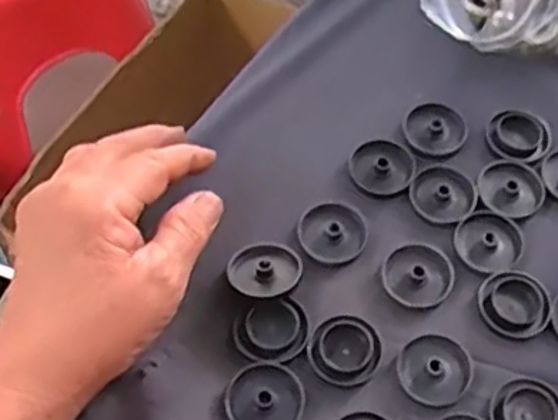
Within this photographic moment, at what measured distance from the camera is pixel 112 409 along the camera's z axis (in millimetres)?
346

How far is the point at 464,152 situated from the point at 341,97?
0.240 ft

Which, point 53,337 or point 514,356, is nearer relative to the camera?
point 53,337

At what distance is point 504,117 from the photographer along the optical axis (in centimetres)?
42.4

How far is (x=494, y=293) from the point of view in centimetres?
37.0

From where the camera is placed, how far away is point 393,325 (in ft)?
1.194

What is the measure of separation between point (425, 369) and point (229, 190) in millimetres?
132

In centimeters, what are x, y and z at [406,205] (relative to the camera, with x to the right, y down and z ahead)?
(6.4, -0.3, 40.2)

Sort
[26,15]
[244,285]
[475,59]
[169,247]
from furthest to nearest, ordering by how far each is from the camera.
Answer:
[26,15] > [475,59] > [244,285] > [169,247]

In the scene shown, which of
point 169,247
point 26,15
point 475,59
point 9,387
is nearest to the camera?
point 9,387

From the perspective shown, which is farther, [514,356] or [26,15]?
[26,15]

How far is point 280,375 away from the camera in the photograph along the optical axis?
1.153 ft

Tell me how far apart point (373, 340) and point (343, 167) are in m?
0.098

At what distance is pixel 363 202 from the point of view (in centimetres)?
40.3

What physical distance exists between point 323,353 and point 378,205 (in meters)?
0.086

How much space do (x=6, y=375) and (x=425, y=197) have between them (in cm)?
21.3

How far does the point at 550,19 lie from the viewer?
439mm

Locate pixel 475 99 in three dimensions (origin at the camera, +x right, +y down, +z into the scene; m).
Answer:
(0.107, -0.060, 0.431)

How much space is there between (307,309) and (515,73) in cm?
18.5

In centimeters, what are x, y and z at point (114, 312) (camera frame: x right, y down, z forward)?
(-6.3, 4.0, 31.3)

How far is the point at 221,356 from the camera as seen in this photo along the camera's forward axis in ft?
1.183

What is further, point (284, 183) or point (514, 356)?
point (284, 183)

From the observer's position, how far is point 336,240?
0.387 metres
